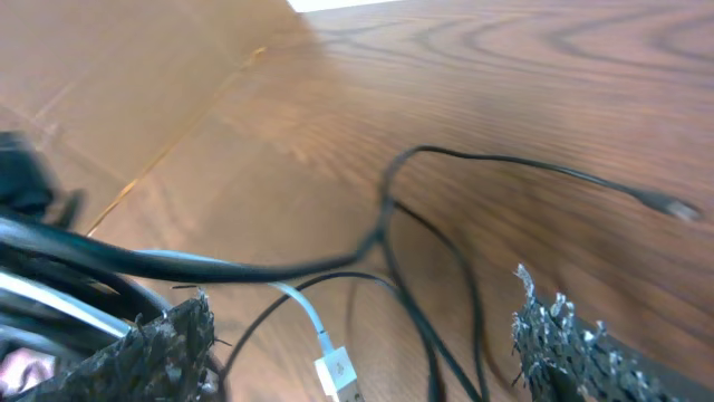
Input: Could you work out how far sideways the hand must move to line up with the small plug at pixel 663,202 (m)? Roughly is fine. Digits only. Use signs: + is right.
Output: 0.20
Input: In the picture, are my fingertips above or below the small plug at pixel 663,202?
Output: Below.
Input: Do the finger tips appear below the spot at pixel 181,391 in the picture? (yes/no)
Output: No.
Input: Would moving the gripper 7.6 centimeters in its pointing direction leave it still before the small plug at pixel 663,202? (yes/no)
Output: Yes.
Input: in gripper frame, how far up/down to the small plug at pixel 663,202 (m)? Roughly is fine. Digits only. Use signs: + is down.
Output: 0.03
